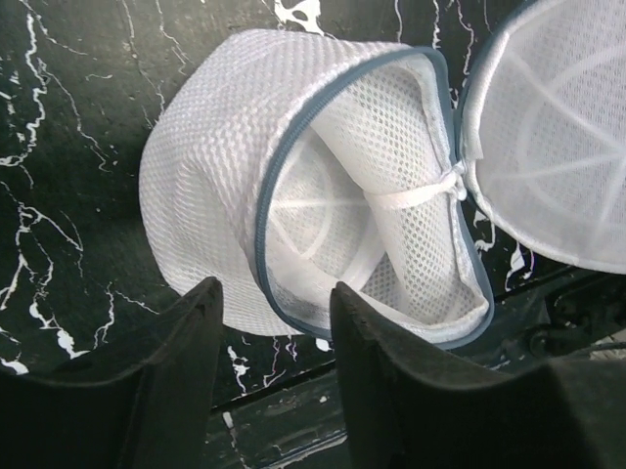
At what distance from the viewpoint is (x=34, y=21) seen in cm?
20.2

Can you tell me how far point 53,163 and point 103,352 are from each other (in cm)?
18.4

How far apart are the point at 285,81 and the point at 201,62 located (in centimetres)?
11.3

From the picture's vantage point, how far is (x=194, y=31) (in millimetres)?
229

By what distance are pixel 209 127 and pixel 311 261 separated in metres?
0.135

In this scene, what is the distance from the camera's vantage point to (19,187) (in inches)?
8.62

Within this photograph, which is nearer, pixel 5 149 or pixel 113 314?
pixel 5 149

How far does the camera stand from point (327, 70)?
139 millimetres

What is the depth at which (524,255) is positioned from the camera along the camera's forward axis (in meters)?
0.365

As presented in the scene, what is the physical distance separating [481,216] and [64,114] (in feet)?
0.966

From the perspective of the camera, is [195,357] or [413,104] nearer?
[195,357]

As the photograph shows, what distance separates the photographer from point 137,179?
24.0 cm

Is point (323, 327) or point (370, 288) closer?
point (323, 327)

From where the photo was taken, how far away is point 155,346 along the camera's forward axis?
0.084m

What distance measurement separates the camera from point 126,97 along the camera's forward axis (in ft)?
0.741

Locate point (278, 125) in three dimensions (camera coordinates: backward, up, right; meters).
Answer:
(-0.131, 0.034, -0.011)

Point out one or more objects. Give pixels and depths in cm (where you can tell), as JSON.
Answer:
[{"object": "bag", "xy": [205, 185]}, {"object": "thin white strap", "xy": [407, 196], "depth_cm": 19.7}]

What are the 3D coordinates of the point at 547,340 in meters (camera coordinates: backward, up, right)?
(-0.403, -0.098, 0.215)
